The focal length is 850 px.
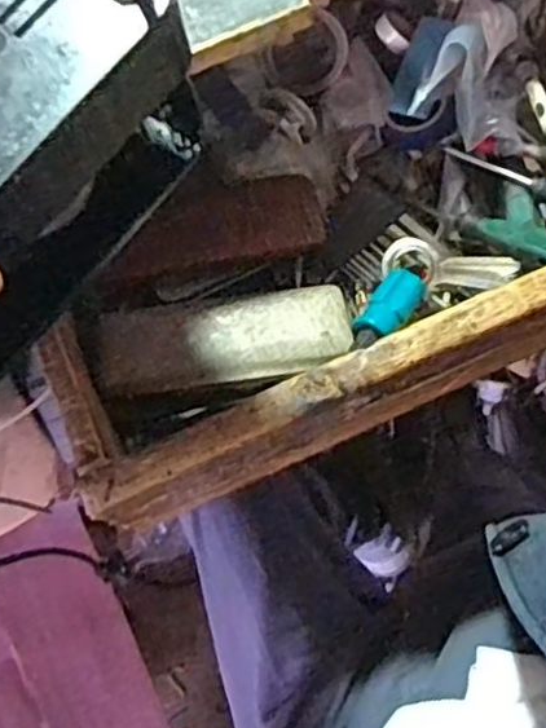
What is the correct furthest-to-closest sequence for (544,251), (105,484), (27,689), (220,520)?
(27,689), (220,520), (544,251), (105,484)

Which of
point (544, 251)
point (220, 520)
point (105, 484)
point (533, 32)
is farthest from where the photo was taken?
point (220, 520)

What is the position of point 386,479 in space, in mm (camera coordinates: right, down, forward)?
(148, 149, 1101)

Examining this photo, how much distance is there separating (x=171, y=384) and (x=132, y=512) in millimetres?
78

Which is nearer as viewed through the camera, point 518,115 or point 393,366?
point 393,366

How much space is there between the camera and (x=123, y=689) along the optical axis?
100.9cm

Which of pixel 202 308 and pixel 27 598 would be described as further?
pixel 27 598

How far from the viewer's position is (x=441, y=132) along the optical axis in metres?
0.56

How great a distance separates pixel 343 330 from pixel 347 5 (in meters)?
0.24

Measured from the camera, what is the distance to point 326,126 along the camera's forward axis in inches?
22.60

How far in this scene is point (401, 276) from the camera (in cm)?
51.8

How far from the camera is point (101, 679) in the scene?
1.00m

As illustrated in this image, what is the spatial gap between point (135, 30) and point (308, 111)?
0.30 m

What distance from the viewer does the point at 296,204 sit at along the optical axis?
541mm

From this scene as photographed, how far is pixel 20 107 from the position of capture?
0.861ft

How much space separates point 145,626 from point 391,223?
2.265ft

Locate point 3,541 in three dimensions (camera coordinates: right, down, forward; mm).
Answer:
(-326, 214, 1059)

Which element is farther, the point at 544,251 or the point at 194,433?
the point at 544,251

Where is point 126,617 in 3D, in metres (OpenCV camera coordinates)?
(-0.175, 0.304, 1.044)

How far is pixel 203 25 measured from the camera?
0.40 metres

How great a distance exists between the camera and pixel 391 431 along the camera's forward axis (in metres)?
1.15

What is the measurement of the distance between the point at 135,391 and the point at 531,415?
29.03 inches

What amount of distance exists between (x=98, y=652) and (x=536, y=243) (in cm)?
75.0
